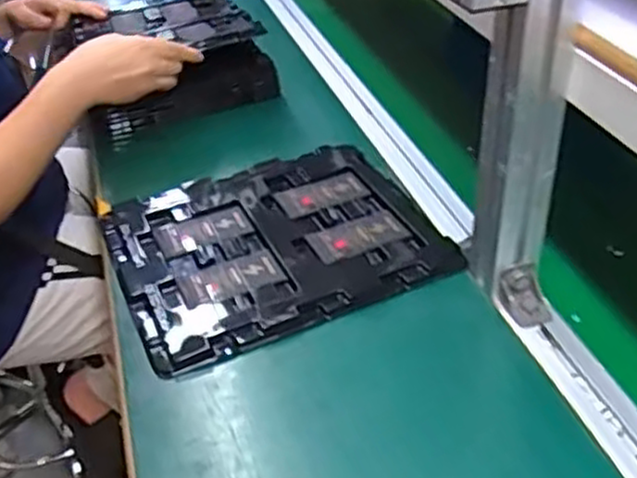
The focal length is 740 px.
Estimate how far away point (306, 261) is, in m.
0.670
